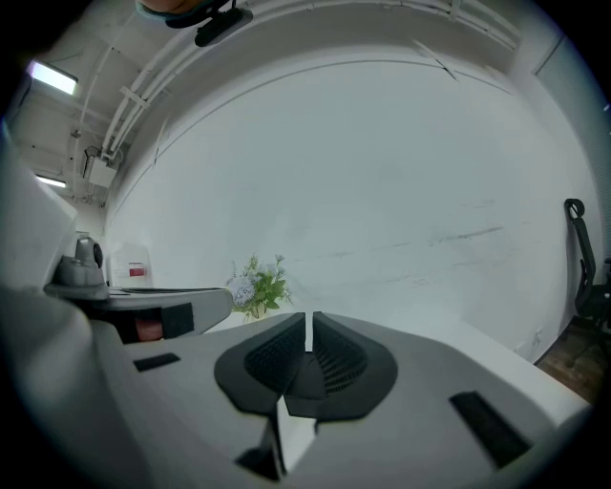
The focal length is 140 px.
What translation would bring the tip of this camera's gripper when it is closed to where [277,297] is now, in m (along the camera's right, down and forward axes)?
(-0.060, 0.066, 0.194)

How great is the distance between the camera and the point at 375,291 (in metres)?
0.396

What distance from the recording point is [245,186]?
0.523m

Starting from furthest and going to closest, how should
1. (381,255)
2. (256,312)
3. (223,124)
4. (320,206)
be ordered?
(223,124) > (320,206) > (381,255) > (256,312)

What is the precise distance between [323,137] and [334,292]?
0.548 metres

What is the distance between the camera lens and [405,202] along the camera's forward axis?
0.390 metres

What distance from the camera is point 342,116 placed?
45.5 centimetres

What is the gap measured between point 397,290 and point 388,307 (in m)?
0.057

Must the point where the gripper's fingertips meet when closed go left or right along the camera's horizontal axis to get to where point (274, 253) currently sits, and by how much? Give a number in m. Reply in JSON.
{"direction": "left", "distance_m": 0.105}

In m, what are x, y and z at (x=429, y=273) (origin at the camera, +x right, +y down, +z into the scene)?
(0.368, 0.094, 0.360)

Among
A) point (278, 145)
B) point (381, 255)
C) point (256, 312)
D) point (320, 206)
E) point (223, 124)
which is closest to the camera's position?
point (256, 312)

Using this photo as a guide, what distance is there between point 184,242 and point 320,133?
790 millimetres

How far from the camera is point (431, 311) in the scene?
347 millimetres

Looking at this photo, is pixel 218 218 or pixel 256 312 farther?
pixel 218 218

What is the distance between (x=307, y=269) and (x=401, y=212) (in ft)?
1.114

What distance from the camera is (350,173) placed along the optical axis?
435mm

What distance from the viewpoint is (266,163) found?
51.0 cm

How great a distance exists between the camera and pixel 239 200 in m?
0.526

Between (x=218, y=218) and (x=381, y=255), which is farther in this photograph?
(x=218, y=218)

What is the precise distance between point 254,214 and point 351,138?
0.450 meters

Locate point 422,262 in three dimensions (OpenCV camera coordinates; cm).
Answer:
(34.5, 5.8, 36.8)

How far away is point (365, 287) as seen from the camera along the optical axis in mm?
405

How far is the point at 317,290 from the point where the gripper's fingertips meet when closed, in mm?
345

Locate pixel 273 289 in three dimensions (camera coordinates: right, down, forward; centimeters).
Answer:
(-7.5, 10.2, 30.2)

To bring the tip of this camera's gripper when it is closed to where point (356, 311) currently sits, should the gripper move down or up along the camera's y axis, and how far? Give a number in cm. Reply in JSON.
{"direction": "down", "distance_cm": 15.8}

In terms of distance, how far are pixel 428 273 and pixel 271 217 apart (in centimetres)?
53.8

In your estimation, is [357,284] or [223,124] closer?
[357,284]
